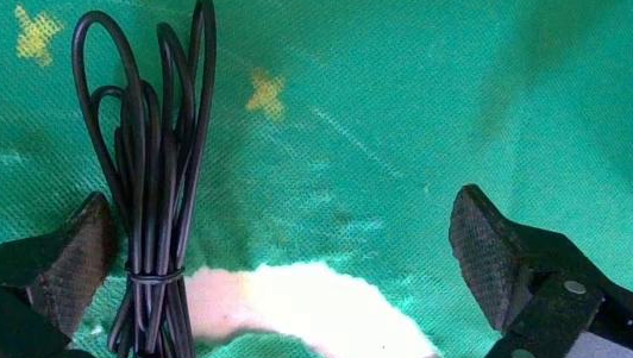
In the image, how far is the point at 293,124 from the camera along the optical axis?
165 mm

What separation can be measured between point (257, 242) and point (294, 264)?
15 mm

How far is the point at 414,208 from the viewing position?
0.184m

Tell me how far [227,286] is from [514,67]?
126 millimetres

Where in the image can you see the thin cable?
(150,174)

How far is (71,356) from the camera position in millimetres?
78

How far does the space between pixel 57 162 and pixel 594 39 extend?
0.634 ft

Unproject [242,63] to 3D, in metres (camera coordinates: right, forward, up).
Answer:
(-0.023, 0.157, 0.035)

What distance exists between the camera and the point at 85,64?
0.458 ft

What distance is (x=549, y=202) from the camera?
8.05 inches

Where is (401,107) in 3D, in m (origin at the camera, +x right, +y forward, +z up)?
(0.028, 0.179, 0.024)

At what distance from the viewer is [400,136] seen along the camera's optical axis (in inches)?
7.06

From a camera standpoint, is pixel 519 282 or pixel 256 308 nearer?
pixel 519 282

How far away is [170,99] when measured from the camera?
142mm

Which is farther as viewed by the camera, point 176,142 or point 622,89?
point 622,89

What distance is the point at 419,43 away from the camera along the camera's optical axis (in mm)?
179

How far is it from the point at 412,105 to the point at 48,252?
12.3 centimetres
